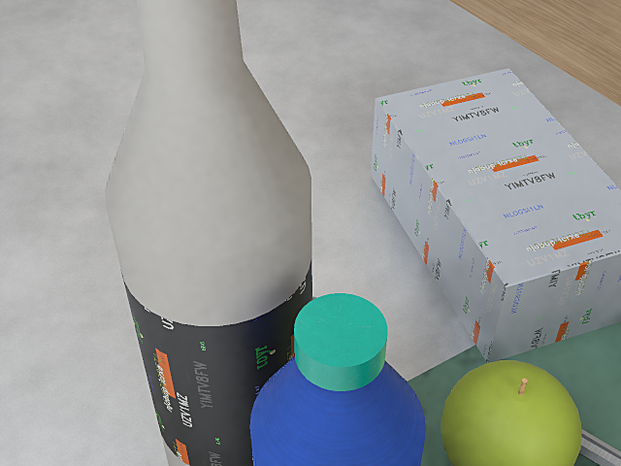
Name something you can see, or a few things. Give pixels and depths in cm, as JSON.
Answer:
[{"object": "box", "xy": [502, 211], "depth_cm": 47.2}]

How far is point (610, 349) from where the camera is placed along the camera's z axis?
488mm

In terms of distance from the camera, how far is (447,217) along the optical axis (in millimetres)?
484

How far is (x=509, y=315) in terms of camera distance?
454mm

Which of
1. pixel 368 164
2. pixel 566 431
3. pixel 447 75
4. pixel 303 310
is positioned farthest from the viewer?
pixel 447 75

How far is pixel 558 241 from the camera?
0.456 metres

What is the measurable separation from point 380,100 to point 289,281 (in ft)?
0.843

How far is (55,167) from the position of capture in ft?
1.980

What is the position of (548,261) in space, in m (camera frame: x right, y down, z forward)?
(0.125, 0.015, 0.445)

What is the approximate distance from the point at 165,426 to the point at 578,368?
237mm

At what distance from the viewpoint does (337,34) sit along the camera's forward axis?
2.373 ft

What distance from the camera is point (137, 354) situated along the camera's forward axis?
0.488 metres

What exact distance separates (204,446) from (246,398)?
4.2 centimetres

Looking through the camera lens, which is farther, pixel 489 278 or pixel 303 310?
pixel 489 278

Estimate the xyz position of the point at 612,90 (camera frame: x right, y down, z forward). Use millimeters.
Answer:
(656, -308, 1841)

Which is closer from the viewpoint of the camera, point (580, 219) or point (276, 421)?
point (276, 421)

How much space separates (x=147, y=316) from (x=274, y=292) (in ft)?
0.166

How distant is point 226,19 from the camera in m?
0.255
